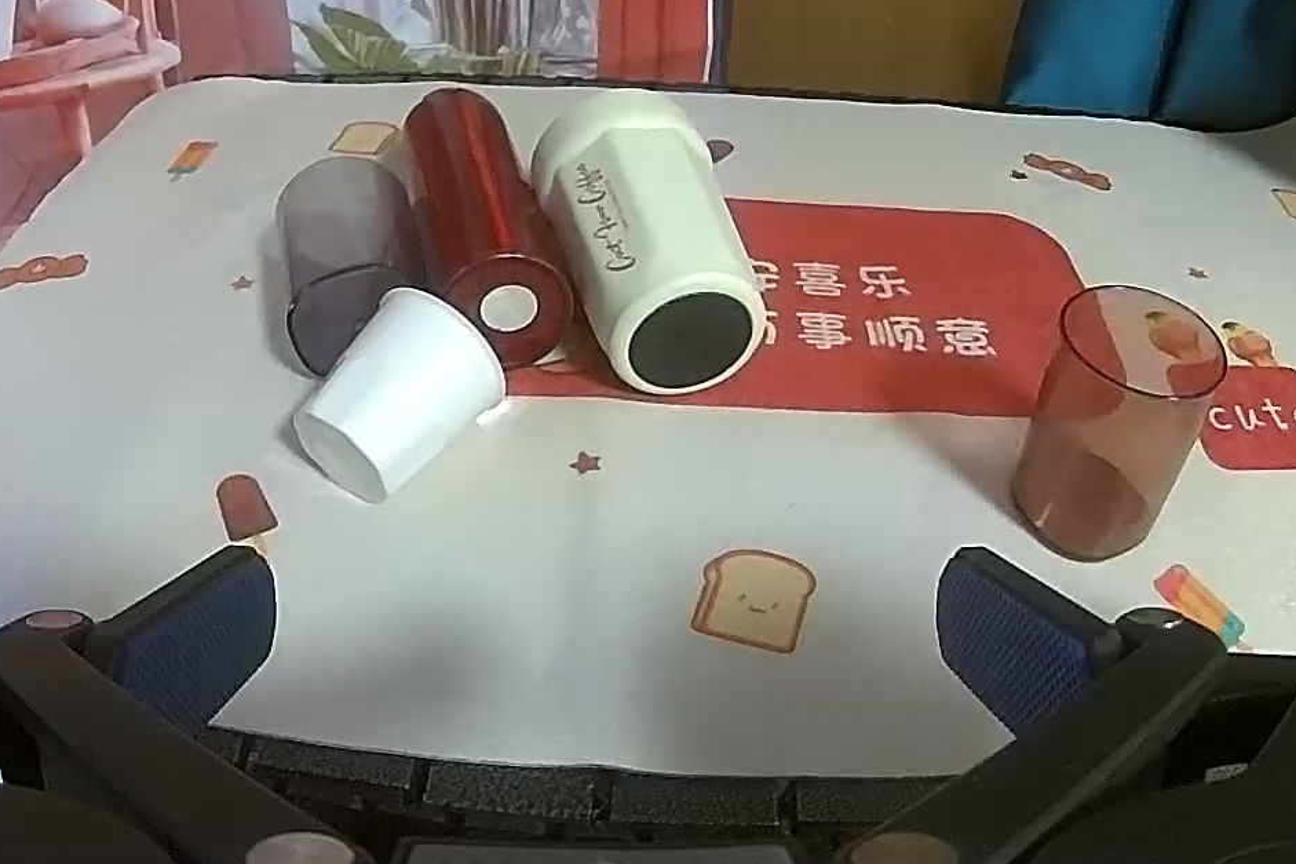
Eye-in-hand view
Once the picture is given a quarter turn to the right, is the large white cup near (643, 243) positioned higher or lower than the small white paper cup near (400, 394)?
lower
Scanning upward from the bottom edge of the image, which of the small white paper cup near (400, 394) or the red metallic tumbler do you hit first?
the small white paper cup
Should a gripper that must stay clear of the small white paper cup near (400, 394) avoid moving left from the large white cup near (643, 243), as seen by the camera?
yes
